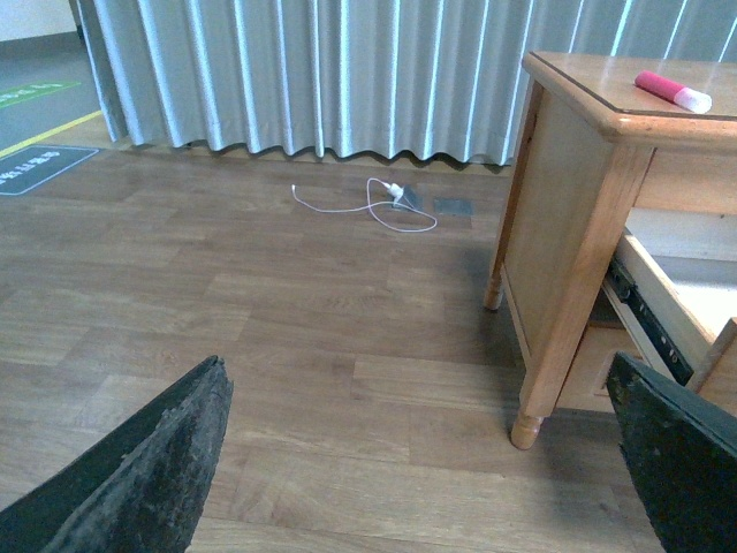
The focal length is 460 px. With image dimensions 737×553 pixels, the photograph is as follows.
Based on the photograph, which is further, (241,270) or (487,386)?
(241,270)

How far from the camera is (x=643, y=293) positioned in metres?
0.439

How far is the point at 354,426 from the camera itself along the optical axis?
0.729m

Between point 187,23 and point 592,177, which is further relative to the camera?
point 187,23

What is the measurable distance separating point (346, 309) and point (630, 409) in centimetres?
90.0

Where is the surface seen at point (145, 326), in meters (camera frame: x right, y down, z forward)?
(-0.443, 0.086, 0.910)

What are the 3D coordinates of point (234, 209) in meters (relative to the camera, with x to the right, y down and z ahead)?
(-0.388, -0.215, 1.332)

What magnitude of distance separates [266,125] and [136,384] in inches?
44.17

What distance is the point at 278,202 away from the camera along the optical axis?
1.384 metres

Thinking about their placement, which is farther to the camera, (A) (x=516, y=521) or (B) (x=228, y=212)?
(B) (x=228, y=212)

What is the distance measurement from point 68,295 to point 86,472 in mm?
1091

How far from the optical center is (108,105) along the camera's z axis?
1.633m

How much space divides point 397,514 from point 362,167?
4.157 ft

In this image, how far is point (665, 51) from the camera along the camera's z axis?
1349 millimetres

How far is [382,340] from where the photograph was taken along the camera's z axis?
0.909 metres

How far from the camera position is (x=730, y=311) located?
49.5 cm

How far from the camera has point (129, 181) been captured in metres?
1.460

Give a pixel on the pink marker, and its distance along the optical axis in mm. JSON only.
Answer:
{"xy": [674, 91], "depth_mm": 430}
